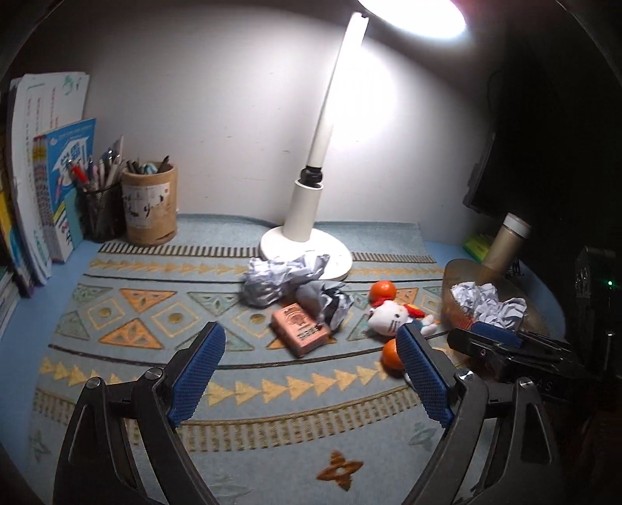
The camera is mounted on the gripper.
Question: Toward the Hello Kitty plush: must the pink box seen at (299, 330) shift left or right in the frame?
Answer: Right.

Question: For grasp planning: is the width of the pink box seen at (299, 330) more than 10 cm?
Answer: No.

